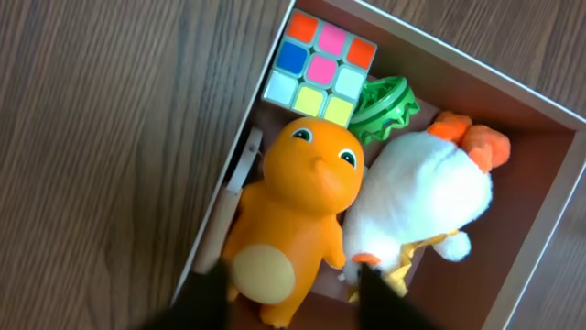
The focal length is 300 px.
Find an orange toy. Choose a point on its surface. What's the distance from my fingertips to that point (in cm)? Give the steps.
Where the fingertips would meet: at (291, 271), depth ≈ 9.5 cm
Orange toy: at (286, 235), depth ≈ 17.3 cm
Forward = object depth - fingertip depth = 17.3 - 9.5 = 7.8 cm
Right of the fingertips ≈ -0.4 cm
Down from the fingertips ≈ 0.7 cm
Straight-line distance = √(forward² + right² + down²) = √(7.8² + (-0.4)² + 0.7²) = 7.8 cm
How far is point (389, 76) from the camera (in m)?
0.21
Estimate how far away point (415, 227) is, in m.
0.20
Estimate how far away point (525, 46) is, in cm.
25.5
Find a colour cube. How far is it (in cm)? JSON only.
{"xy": [318, 74], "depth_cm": 18.3}
